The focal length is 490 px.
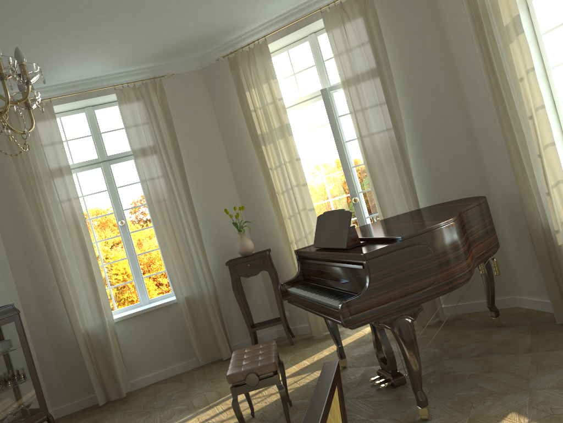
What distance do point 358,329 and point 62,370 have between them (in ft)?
11.0

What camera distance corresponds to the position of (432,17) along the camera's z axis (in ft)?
15.6

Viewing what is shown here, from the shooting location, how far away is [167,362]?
5765 mm

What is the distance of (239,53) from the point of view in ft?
18.3

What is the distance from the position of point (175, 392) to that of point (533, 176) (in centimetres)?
402

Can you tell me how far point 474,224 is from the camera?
3.77 m

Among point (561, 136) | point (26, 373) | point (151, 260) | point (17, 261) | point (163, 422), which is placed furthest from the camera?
point (151, 260)

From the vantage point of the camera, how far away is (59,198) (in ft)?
17.6

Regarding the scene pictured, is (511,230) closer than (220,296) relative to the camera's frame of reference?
Yes

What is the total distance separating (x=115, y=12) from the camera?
4.26 meters

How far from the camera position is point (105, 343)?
17.5 feet

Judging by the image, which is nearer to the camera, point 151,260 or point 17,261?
point 17,261

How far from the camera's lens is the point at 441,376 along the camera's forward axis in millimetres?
3713

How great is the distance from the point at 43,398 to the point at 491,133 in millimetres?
4989

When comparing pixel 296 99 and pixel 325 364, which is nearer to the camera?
pixel 325 364

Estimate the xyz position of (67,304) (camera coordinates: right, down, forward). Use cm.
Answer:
(-233, 102, 531)

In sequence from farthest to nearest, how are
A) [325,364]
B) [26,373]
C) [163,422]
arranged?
[26,373] > [163,422] > [325,364]

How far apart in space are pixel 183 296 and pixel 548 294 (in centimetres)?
378

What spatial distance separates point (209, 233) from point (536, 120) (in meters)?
3.76

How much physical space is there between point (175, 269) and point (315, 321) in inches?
68.3

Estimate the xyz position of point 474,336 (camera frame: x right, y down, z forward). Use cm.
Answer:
(171, 111, 431)

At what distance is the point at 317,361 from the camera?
4.83m

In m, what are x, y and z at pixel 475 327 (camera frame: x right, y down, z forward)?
(1.80, 1.07, 4.52)
